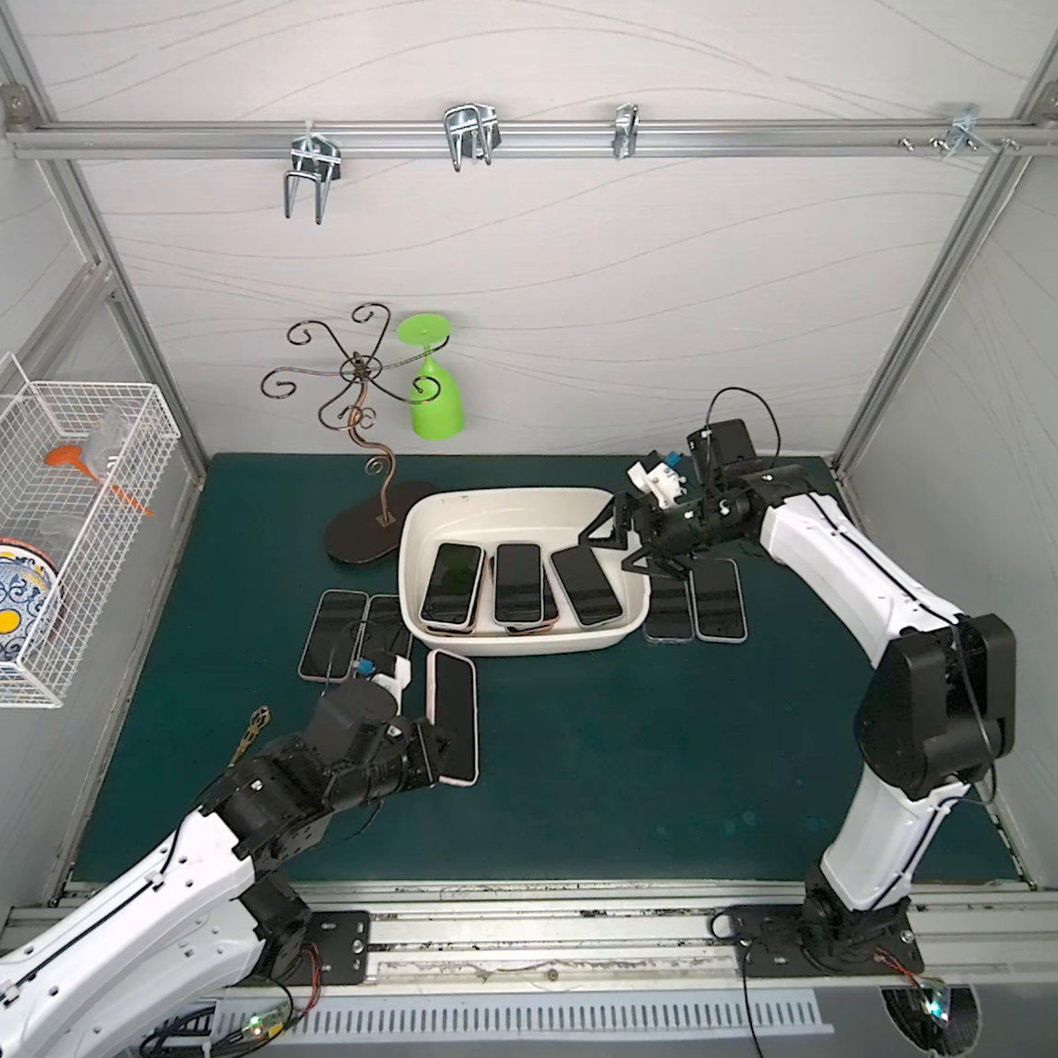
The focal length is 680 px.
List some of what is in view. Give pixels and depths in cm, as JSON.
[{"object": "diagonal phone white case", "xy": [719, 610], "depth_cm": 102.3}, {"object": "phone in white case", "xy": [660, 624], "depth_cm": 101.2}, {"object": "gold fork", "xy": [262, 718], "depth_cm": 92.8}, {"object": "metal bracket hook", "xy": [964, 121], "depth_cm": 78.1}, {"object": "metal clip hook", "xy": [478, 128], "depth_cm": 77.8}, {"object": "metal double hook", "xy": [311, 154], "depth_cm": 79.9}]
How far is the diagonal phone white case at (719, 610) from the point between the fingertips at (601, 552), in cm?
26.7
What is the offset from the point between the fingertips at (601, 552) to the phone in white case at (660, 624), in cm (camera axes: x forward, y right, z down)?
13.9, 11.0, 11.3
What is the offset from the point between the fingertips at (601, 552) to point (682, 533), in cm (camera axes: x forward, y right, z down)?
-10.4, 7.7, -2.5
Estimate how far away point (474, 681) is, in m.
0.85
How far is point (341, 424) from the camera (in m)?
0.83
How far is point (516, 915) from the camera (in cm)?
78.2
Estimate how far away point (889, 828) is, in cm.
56.8
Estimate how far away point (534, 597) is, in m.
1.01
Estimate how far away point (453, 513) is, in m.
1.09
